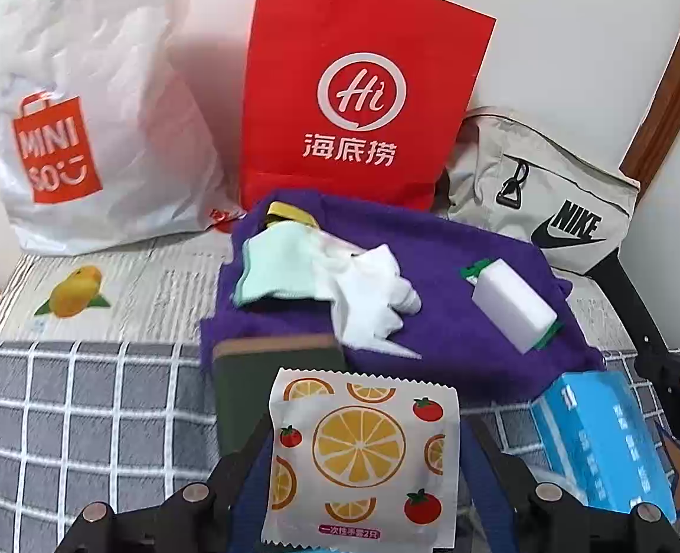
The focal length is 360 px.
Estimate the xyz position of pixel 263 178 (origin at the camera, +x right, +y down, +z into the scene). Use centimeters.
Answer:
(-8.5, -11.0, 38.6)

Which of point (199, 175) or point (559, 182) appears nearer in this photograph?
point (199, 175)

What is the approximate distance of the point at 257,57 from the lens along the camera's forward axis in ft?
0.960

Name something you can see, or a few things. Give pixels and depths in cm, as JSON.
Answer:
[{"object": "fruit-print glove packet", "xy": [363, 465], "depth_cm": 9.7}, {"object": "purple towel", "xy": [472, 344], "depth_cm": 31.2}]

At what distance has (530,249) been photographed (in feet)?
1.350

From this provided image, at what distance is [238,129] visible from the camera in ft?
1.323

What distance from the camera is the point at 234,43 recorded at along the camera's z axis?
36.0cm

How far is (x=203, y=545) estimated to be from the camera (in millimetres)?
56

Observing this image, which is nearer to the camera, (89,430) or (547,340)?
(89,430)

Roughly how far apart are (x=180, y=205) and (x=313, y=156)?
0.476 ft

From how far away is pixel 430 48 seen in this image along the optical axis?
11.59 inches

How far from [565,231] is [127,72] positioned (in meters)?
0.508

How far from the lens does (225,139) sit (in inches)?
15.72

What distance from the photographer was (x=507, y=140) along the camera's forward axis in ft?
1.296

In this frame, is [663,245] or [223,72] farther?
[663,245]

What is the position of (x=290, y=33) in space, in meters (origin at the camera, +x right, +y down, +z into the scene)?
(-0.050, -0.225, 0.278)

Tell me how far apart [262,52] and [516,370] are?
0.357m

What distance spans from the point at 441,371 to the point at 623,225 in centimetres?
44.1
